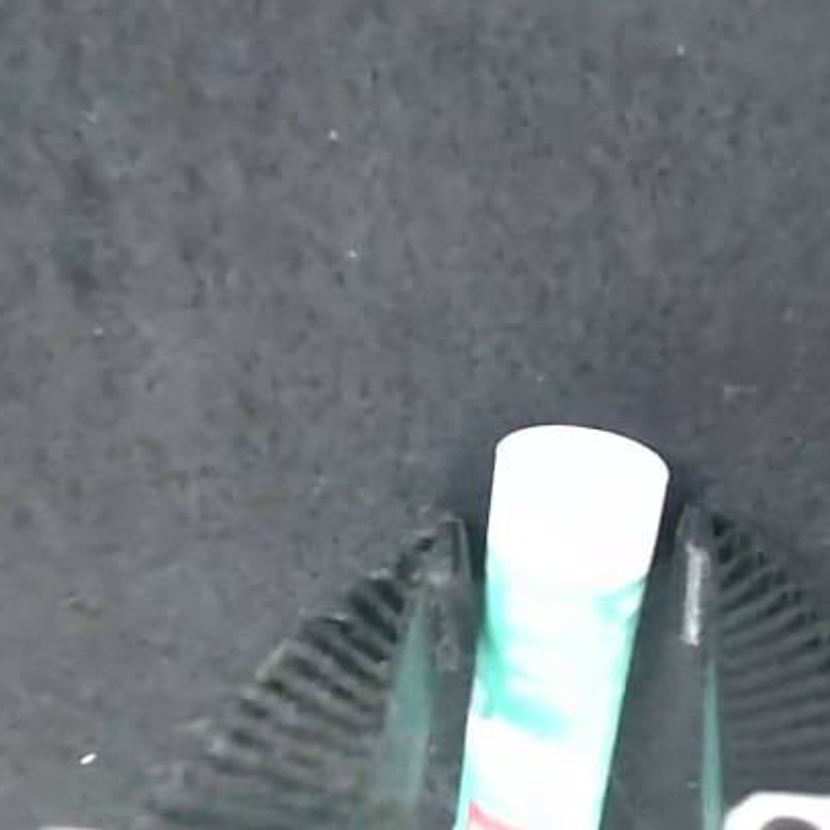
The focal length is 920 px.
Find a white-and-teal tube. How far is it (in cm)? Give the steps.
Pixel: (555, 620)
Opposite edges: (476, 673), (624, 690)
Span in pixels = √((624 - 476)² + (690 - 673)²) = 149 px
True span ≈ 2.0 cm
Depth = focal length × true span / span in pixels = 920 × 2.0 / 149 = 12.3 cm
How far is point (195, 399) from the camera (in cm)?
11.7
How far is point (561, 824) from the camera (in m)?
0.129
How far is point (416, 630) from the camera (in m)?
0.109
